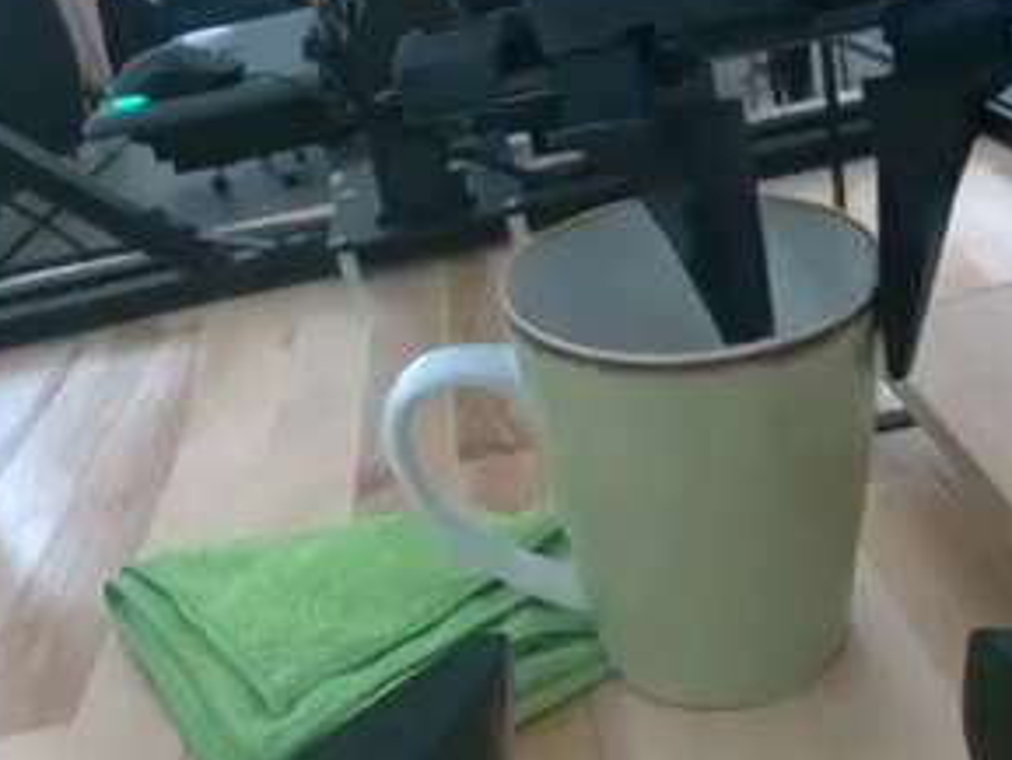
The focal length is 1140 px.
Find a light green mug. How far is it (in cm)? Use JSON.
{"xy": [702, 436], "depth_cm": 25.9}
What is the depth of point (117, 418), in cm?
58.0
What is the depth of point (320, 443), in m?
0.512
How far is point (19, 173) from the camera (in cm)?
68.1
